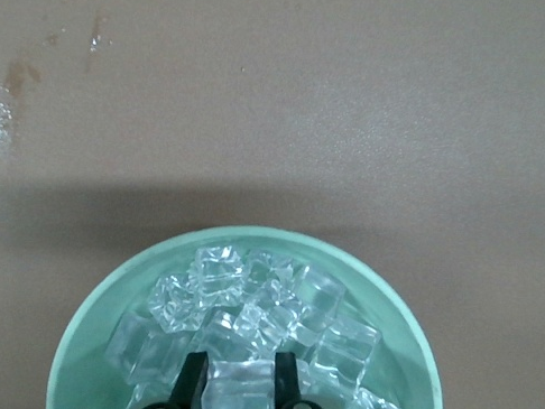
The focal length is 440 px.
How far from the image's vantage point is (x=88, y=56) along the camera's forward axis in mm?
187

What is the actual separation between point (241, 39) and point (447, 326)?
0.158 m

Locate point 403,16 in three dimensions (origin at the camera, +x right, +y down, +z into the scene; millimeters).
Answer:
(56, -80, 187)

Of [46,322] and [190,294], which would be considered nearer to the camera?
[190,294]

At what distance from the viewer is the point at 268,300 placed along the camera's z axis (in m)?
0.170

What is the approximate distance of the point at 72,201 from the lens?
19.1 cm

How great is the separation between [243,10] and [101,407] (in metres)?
0.172

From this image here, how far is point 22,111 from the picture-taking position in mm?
188

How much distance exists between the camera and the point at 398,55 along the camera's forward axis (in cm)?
18.8

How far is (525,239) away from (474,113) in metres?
0.061

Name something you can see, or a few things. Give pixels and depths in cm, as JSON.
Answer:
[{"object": "ice", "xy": [245, 297], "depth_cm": 17.0}, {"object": "bowl", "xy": [86, 364], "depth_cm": 15.6}]

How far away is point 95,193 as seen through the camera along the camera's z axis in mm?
191

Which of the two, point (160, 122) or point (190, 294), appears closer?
point (190, 294)

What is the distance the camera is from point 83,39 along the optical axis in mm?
186

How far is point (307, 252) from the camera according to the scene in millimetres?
158

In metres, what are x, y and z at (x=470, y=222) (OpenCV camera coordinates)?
(0.089, 0.008, 0.194)

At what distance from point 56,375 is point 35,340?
65mm
